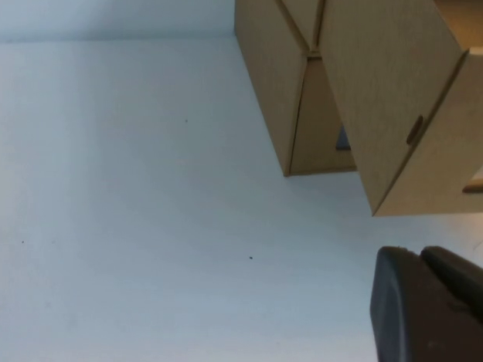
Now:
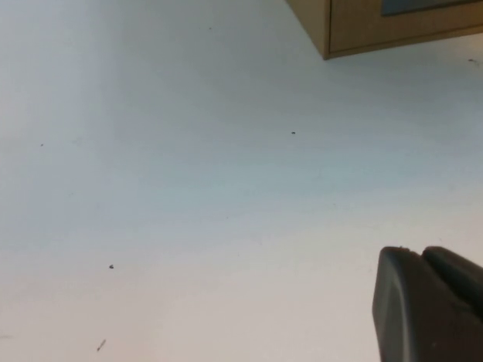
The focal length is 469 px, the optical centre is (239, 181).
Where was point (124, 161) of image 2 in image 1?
[98, 271]
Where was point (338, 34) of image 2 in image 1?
[298, 159]
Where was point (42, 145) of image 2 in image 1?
[22, 242]
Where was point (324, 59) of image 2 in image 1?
[285, 176]
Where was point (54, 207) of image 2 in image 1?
[32, 317]
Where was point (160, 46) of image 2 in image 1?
[139, 136]
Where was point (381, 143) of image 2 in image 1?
[323, 278]
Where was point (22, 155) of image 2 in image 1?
[3, 252]
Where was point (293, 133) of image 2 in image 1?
[251, 256]
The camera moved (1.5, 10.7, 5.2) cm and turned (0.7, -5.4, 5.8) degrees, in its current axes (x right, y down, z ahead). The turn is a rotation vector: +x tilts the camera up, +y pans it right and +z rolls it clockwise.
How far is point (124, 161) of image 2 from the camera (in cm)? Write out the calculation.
Match in image 1: (98, 271)
Lens distortion: small
Corrected for the turn = (98, 271) rotated by (-0.7, 5.4, -5.8) degrees = (154, 286)
Parallax in y = 286 - 161 = 125 px
Pixels from centre = 286 - 181 = 105 px
Depth = (focal length * move down - pixels from centre * move ahead) / parallax = (469 * 10.7 - 105 * 5.2) / 125 = (5018.3 - 546) / 125 = 4472.3 / 125 = 35.8 cm
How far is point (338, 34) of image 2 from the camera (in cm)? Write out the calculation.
Match in image 1: (298, 159)
Lens distortion: small
Corrected for the turn = (298, 159) rotated by (-0.7, 5.4, -5.8) degrees = (341, 156)
Parallax in y = 156 - 34 = 122 px
Pixels from centre = 156 - 181 = -25 px
Depth = (focal length * move down - pixels from centre * move ahead) / parallax = (469 * 10.7 - (-25) * 5.2) / 122 = (5018.3 - (-130)) / 122 = 5148.3 / 122 = 42.2 cm
